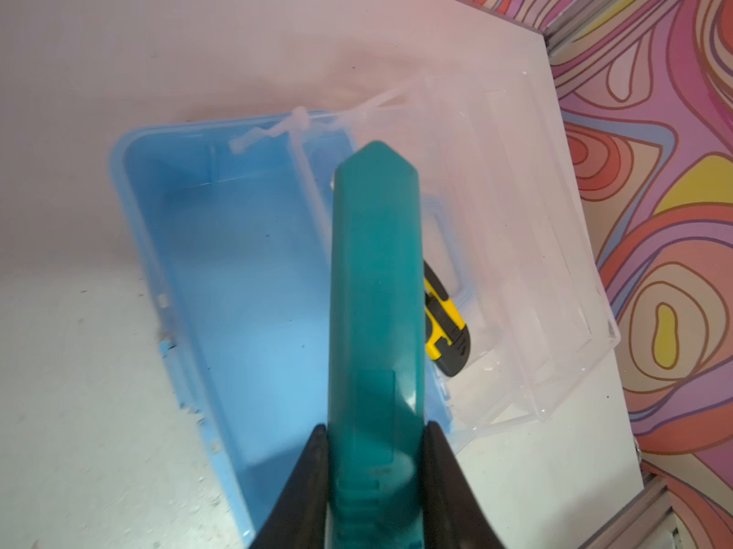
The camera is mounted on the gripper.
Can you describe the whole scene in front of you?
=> A gripper holds a long teal object above a light-coloured surface. Below it are a blue bin and a clear plastic container, with a yellow and black tool seen near the clear container. A colourful, swirling psychedelic pattern fills the right side of the view.
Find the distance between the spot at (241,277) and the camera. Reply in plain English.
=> It's about 10.1 inches away.
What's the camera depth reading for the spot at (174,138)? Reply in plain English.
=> 7.5 inches from the camera.
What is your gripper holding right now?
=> A long teal plastic object
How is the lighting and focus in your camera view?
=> The image is somewhat soft and hazy, with reflections of light on the pale surface at the lower left.
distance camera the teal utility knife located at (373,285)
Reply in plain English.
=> Depth: 3.3 inches.
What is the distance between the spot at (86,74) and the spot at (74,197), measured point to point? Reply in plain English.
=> Roughly 3.6 inches.
